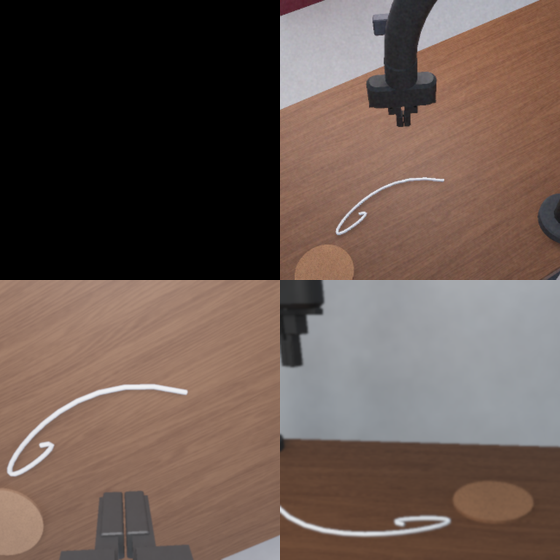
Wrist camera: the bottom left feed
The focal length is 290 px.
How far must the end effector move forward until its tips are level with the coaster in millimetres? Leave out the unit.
176
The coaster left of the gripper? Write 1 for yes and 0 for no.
1
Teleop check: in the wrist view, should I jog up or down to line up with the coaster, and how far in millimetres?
down by 158
